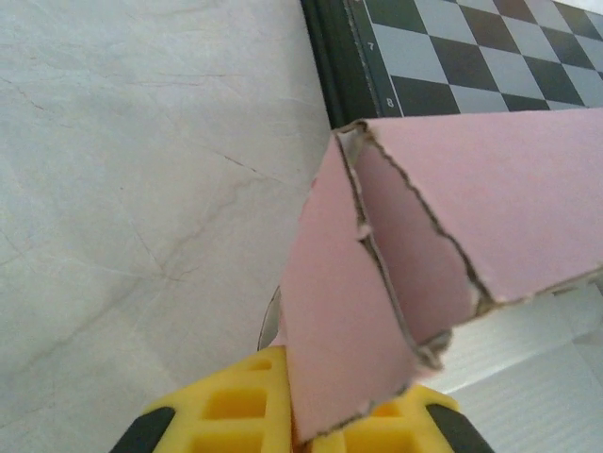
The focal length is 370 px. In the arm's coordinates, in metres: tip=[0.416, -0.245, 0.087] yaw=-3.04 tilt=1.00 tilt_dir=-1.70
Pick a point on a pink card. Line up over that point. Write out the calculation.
Pink card: pixel (471, 208)
Going straight down, the gripper lands at: (299, 367)
Error right in the image ≈ 0.001 m
Error up in the image ≈ 0.012 m
Image right, in the arm's axes = (cos(yaw), sin(yaw)) = (cos(-3.04), sin(-3.04)) = (-0.995, -0.101)
Image up, in the arm's axes = (-sin(yaw), cos(yaw)) = (0.101, -0.995)
Move = error right × image right + error up × image up = 0.001 × (-0.995, -0.101) + 0.012 × (0.101, -0.995) = (0.000, -0.012) m
New position = tip + move = (0.416, -0.245) + (0.000, -0.012) = (0.416, -0.257) m
Distance to move = √(0.000² + (-0.012)²) = 0.012 m
Lined up before the move (within 0.02 m)? 0.012 < 0.02, so yes
